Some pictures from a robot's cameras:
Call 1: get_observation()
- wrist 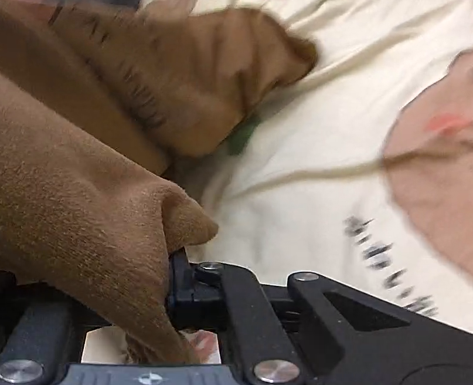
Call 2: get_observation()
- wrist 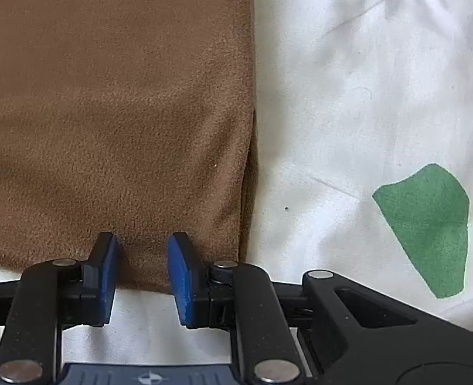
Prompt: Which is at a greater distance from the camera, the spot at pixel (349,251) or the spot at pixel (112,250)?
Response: The spot at pixel (349,251).

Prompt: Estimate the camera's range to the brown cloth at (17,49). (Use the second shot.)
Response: 18 cm.

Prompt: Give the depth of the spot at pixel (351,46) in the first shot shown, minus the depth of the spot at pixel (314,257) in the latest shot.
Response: 26 cm.

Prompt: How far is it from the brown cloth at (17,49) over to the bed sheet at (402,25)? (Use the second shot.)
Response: 19 cm.

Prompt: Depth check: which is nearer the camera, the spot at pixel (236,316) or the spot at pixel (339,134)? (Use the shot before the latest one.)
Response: The spot at pixel (236,316).

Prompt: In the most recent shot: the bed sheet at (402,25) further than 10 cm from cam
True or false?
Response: True.

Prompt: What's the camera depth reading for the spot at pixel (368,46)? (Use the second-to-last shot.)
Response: 40 cm.

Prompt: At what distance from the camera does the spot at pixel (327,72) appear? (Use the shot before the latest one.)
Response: 41 cm.

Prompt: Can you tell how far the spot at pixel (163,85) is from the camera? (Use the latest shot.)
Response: 17 cm.

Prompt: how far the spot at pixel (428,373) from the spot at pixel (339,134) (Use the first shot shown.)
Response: 32 cm.

